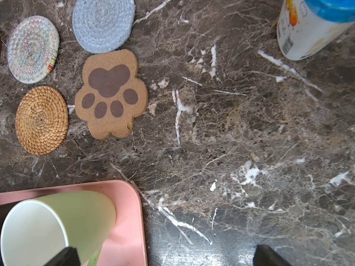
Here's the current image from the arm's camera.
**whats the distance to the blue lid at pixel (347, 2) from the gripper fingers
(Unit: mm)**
189

